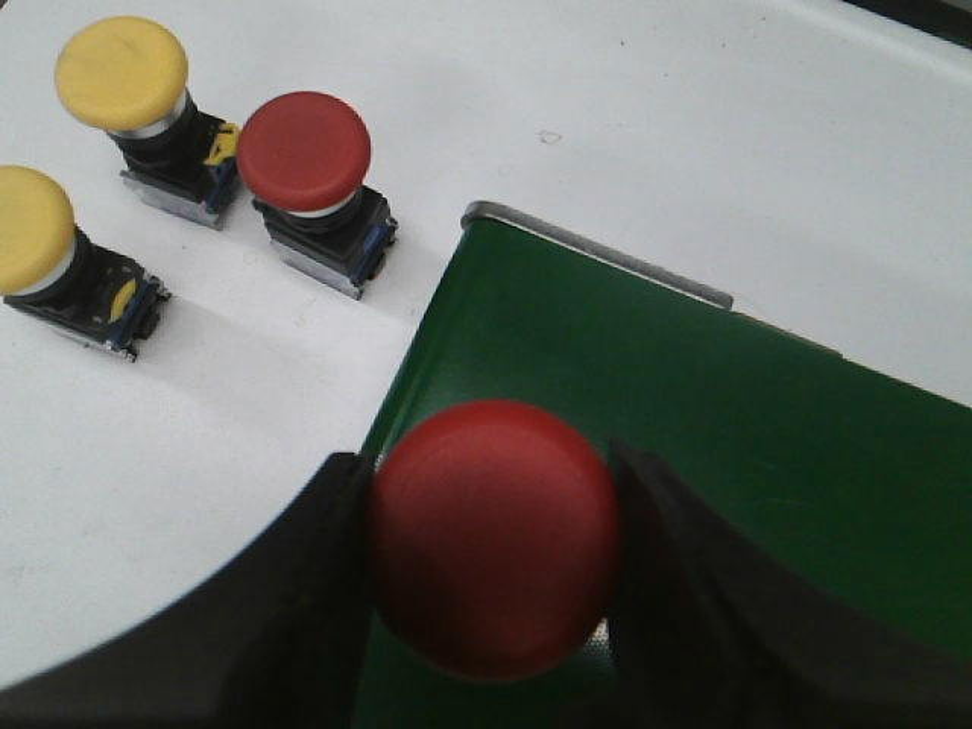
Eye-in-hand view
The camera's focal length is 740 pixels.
**Question:** How broad is the red button at pixel (306, 143)?
(A) 3.7 cm
(B) 7.6 cm
**Answer:** (A)

**Question:** Any idea how far the red button at pixel (306, 143) is from the yellow button at pixel (123, 69)?
(A) 11.5 cm
(B) 3.1 cm
(C) 22.1 cm
(D) 6.0 cm
**Answer:** (D)

**Question:** Along the viewing direction, how far away is the yellow button at pixel (123, 69)?
(A) 22.1 cm
(B) 3.3 cm
(C) 11.7 cm
(D) 6.2 cm
**Answer:** (A)

**Question:** Find the depth of the red button at pixel (306, 143).
(A) 12.8 cm
(B) 21.5 cm
**Answer:** (B)

